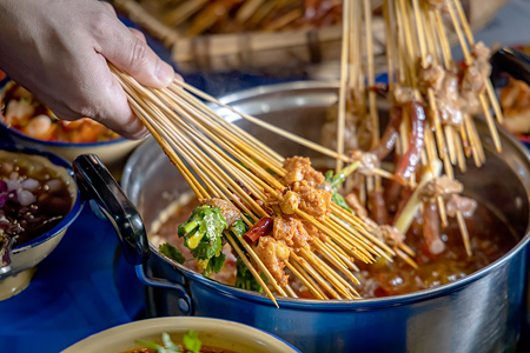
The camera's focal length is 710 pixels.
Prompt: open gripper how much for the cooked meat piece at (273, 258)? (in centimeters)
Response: Close to 2.0 cm.

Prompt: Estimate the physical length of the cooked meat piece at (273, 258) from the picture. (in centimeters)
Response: About 3.8 cm.

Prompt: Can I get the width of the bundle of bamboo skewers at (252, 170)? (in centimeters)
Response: Maybe 9.6 cm.

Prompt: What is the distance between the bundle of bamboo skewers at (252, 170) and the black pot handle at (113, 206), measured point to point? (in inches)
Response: Approximately 4.5 in.

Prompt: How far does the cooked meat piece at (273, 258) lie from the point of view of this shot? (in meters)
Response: Looks like 0.504 m.

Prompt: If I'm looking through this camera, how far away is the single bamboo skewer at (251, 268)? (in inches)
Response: Its depth is about 20.0 in.

